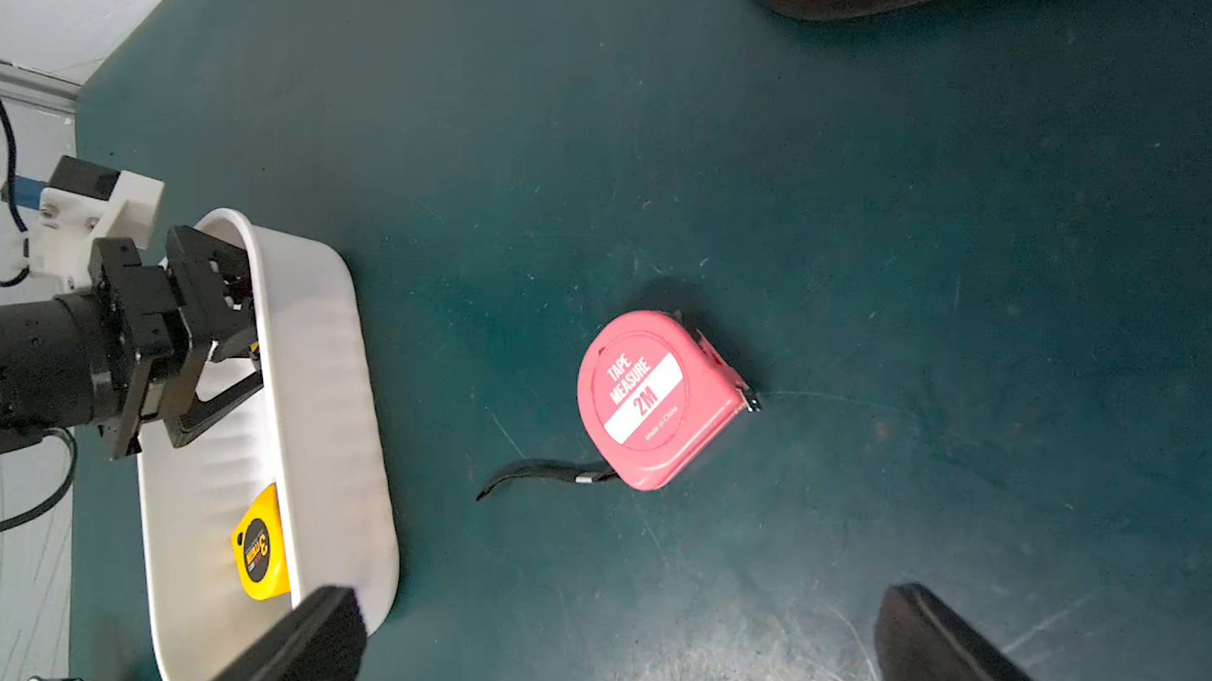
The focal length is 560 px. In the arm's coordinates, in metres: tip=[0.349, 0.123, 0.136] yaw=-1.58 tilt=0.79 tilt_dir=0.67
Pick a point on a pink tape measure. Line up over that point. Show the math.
Pink tape measure: pixel (664, 394)
Spot straight below the gripper: (801, 504)
Offset right in the picture ≈ -0.043 m
Offset up in the picture ≈ 0.037 m
Picture right, in the arm's axes = (cos(yaw), sin(yaw)) = (cos(-1.58), sin(-1.58)) = (-0.009, -1.000)
Picture up, in the arm's axes = (-sin(yaw), cos(yaw)) = (1.000, -0.009)
Move = offset right × picture right + offset up × picture up = -0.043 × (-0.009, -1.000) + 0.037 × (1.000, -0.009) = (0.037, 0.043) m
Target = tip + move = (0.349, 0.123) + (0.037, 0.043) = (0.386, 0.166) m
Distance to move = √(0.037² + 0.043²) = 0.057 m
Lined up before the move (within 0.02 m)? 0.057 ≥ 0.02, so no
